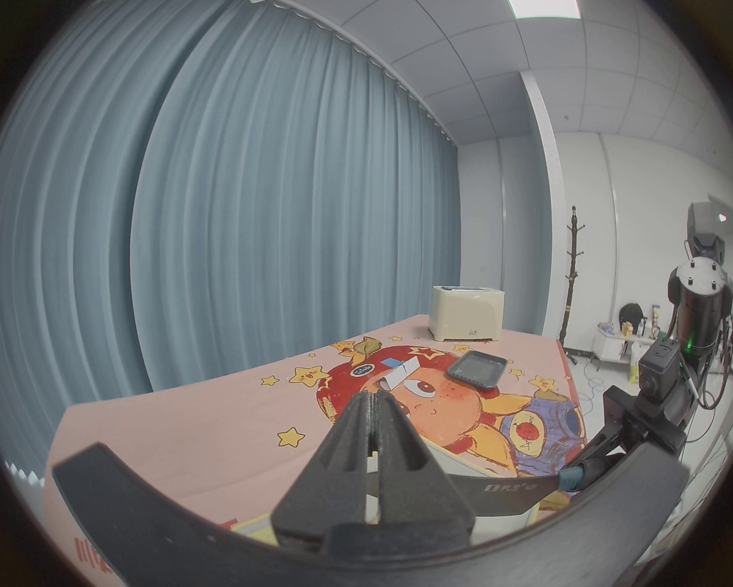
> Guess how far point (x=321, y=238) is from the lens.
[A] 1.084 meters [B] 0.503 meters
[A] 1.084 meters
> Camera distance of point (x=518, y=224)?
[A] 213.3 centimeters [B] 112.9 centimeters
[A] 213.3 centimeters
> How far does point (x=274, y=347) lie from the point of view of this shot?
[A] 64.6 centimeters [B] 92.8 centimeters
[B] 92.8 centimeters
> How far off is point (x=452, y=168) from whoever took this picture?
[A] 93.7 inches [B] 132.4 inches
[A] 93.7 inches
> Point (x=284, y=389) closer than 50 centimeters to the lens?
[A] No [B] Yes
[B] Yes
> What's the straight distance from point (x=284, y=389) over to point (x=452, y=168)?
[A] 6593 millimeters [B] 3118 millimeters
[B] 3118 millimeters
